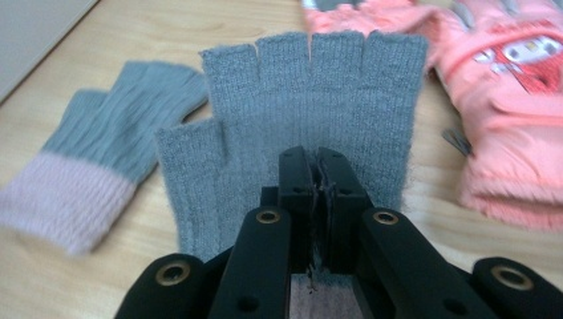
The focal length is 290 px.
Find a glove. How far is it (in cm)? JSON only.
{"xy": [65, 198], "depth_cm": 17.8}
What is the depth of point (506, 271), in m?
0.056
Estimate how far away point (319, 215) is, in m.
0.085
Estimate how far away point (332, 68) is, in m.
0.118
